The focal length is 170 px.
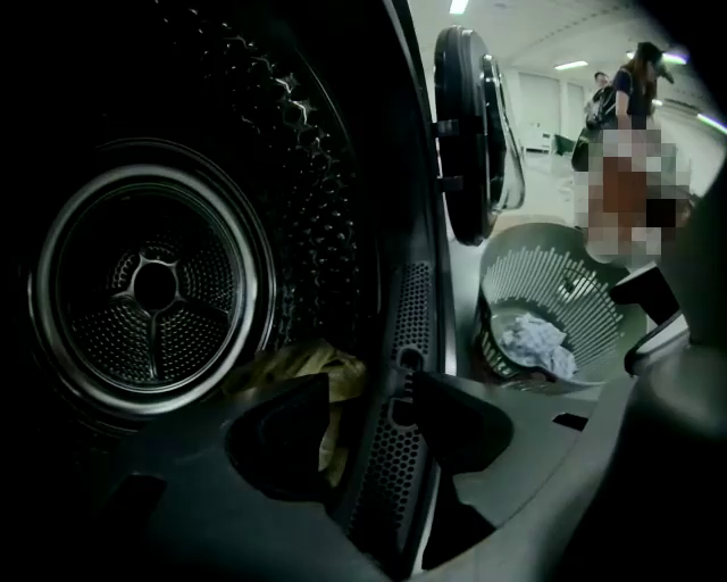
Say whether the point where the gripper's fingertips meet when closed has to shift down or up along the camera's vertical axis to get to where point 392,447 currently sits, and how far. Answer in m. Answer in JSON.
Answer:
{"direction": "down", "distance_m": 0.079}

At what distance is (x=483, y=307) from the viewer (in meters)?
0.215

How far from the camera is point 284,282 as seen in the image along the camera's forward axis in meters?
0.453

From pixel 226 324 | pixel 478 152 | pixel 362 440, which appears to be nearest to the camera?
pixel 362 440

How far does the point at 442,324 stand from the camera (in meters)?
0.199

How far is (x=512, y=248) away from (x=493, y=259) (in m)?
0.066

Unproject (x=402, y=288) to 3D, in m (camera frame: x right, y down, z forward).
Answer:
(0.046, -0.003, 0.214)

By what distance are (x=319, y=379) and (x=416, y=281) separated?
6.69 inches

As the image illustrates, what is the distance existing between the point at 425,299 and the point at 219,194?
0.483 meters

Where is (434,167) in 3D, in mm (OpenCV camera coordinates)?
(80, -145, 169)

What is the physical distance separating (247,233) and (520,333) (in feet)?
2.370

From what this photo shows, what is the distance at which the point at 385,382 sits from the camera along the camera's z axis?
5.91 inches

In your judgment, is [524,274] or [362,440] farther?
[524,274]

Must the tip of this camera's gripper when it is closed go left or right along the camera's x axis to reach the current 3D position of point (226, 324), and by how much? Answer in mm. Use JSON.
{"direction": "left", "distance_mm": 355}

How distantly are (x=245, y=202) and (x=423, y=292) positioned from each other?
462mm

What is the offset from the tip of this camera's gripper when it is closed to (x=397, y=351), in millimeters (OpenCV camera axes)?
(24, 10, 60)

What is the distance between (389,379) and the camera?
5.97 inches

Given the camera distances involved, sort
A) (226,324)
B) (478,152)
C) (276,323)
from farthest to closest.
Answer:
(276,323) → (226,324) → (478,152)

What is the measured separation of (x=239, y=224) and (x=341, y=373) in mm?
425

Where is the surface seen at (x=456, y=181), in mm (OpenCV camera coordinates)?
(112, -136, 179)

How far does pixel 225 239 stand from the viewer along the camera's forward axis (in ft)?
1.139

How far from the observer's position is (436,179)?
18.0 cm

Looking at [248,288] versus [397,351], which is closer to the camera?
[397,351]

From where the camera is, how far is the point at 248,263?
1.291 ft

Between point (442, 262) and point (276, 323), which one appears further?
point (276, 323)

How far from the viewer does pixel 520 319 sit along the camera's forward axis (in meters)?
0.357

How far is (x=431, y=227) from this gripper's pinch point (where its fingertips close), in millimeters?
176
